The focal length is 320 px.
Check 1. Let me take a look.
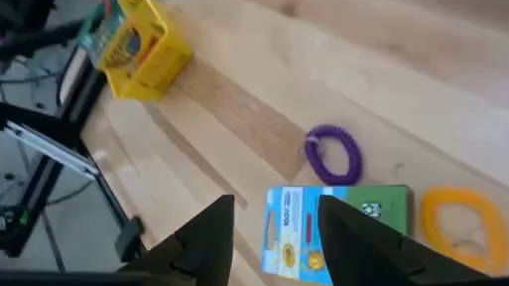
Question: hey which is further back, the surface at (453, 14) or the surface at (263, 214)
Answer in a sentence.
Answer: In terms of distance to the camera, between the surface at (453, 14) and the surface at (263, 214) the larger belongs to the surface at (263, 214).

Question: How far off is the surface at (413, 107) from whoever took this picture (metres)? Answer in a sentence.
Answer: In camera coordinates, the surface at (413, 107) has a depth of 0.249 metres.

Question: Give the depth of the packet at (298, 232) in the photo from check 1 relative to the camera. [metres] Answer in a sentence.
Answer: The distance between the lens and the packet at (298, 232) in the photo from check 1 is 0.252 metres.

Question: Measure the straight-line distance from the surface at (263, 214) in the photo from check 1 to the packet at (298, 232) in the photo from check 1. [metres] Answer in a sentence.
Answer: The surface at (263, 214) in the photo from check 1 and the packet at (298, 232) in the photo from check 1 sit about 0.061 metres from each other.

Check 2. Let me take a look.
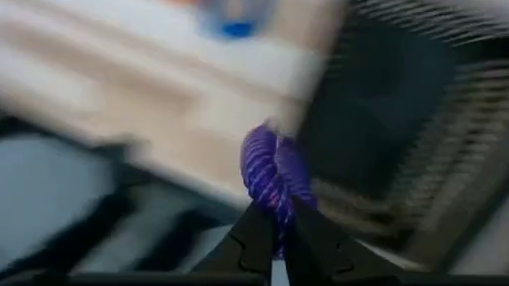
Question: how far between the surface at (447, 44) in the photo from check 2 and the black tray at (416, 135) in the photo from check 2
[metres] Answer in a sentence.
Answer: Measured in 3D, the distance from the surface at (447, 44) in the photo from check 2 to the black tray at (416, 135) in the photo from check 2 is 0.062 metres.

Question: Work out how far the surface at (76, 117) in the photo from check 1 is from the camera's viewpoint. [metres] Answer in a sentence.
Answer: The image puts the surface at (76, 117) in the photo from check 1 at a depth of 0.558 metres.

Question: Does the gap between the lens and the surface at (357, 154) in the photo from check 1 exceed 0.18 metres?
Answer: Yes

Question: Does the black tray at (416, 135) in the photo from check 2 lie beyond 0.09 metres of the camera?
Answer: Yes

